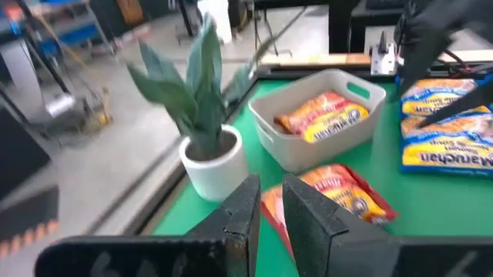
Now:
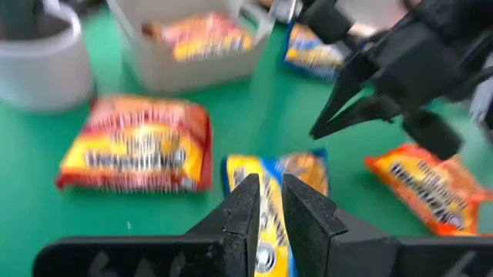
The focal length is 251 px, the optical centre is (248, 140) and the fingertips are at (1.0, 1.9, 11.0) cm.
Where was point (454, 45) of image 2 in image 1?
out of view
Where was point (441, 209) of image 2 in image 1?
out of view
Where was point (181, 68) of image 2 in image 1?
[312, 146]
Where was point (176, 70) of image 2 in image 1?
[309, 149]
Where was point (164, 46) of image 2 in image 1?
[294, 130]
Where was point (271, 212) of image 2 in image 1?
out of view
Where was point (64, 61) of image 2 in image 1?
[233, 165]
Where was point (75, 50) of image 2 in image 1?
[239, 155]
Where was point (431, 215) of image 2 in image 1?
out of view
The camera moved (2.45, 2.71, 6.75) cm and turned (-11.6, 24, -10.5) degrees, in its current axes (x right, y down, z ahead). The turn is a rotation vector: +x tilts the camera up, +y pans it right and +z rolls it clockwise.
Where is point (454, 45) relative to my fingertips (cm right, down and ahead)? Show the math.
In image 1: out of view, so can't triangulate
Depth by eye ≈ 20.0 cm
Right of the camera ≈ 16.6 cm
Down from the camera ≈ -7.8 cm
From the fingertips = (right, down, depth) - fingertips = (16.6, -7.8, 20.0) - (1.0, 1.9, 11.0) = (15.6, -9.7, 9.0) cm
Would the fingertips close on that exact spot? no
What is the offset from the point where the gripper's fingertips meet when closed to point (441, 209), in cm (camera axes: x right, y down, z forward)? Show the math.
In image 1: out of view, so can't triangulate
Depth by eye ≈ 27.2 cm
Right of the camera ≈ 21.3 cm
Down from the camera ≈ 7.6 cm
From the fingertips = (right, down, depth) - fingertips = (21.3, 7.6, 27.2) - (1.0, 1.9, 11.0) = (20.3, 5.7, 16.2) cm
Would the fingertips close on that exact spot? no
